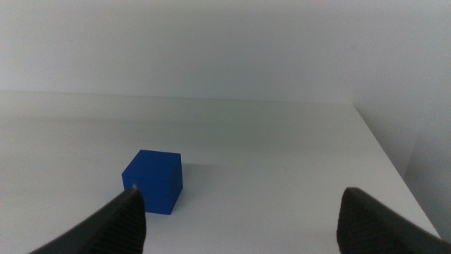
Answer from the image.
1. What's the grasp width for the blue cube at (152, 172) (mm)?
71 mm
